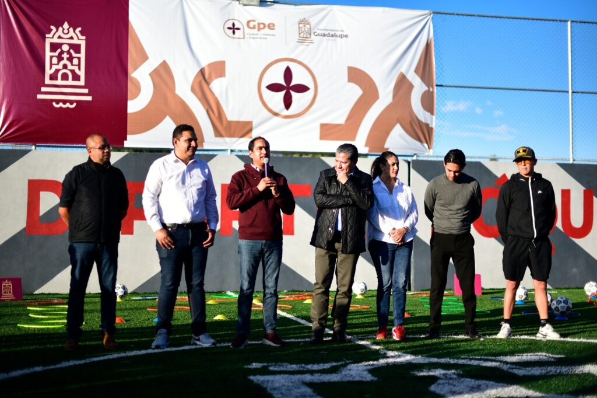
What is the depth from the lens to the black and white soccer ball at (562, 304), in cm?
798.4
